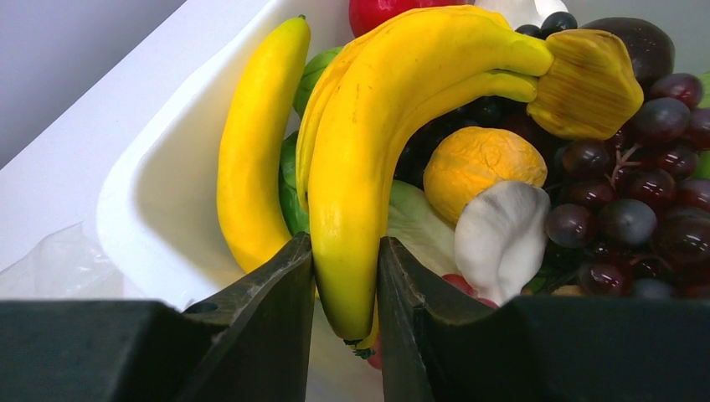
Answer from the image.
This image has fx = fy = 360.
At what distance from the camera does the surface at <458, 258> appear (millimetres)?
around 162 millimetres
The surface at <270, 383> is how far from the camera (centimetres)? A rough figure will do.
around 7 centimetres
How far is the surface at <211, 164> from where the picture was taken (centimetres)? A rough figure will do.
around 21 centimetres
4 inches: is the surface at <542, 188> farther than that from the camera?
yes
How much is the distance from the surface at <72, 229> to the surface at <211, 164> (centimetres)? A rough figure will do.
around 25 centimetres
